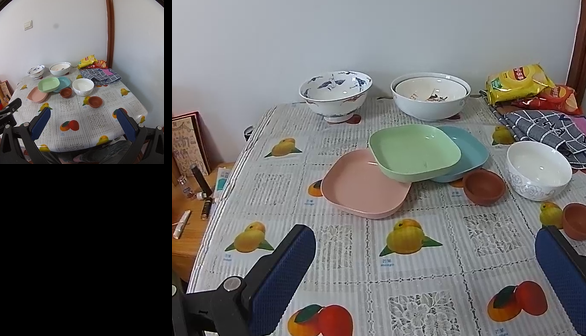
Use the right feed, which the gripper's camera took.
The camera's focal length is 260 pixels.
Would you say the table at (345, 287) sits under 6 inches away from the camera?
Nope
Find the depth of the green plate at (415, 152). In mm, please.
462 millimeters
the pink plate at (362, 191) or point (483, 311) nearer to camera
Point (483, 311)
